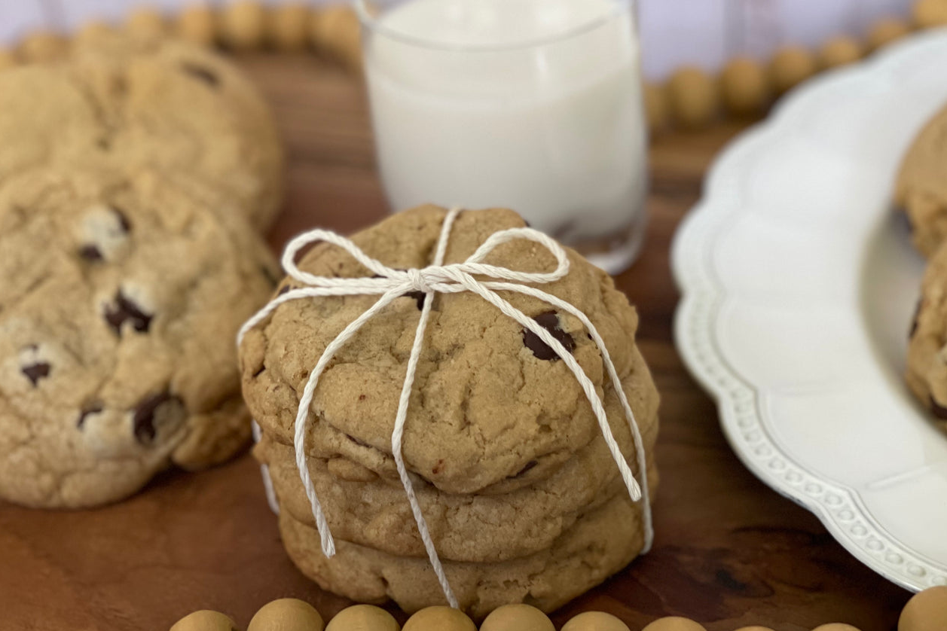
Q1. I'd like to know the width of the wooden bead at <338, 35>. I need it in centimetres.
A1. About 1.7 cm

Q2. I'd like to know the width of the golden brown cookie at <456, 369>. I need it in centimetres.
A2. About 8.1 cm

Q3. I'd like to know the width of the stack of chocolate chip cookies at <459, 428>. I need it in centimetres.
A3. About 9.1 cm

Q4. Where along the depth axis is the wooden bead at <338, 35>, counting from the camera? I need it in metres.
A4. About 0.590 m

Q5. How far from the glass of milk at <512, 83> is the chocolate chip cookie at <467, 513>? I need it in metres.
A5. About 0.127 m

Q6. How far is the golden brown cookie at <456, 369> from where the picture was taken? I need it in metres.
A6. About 0.354 m

